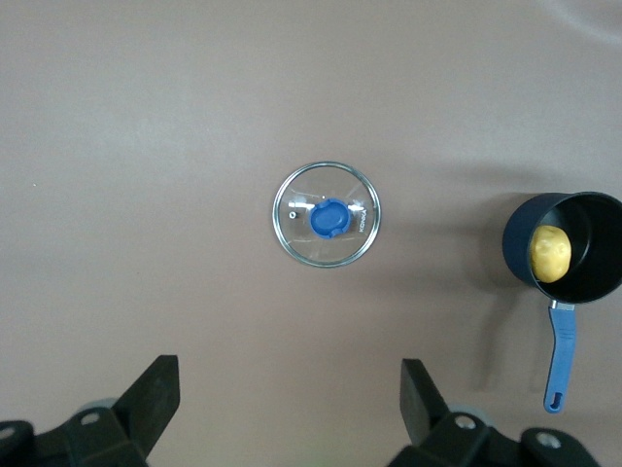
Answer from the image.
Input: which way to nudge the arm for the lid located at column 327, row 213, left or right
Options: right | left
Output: right
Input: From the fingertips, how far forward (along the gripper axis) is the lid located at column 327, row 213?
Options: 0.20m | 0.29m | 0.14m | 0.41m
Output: 0.41m
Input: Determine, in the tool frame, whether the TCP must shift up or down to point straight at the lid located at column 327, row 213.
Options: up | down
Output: up
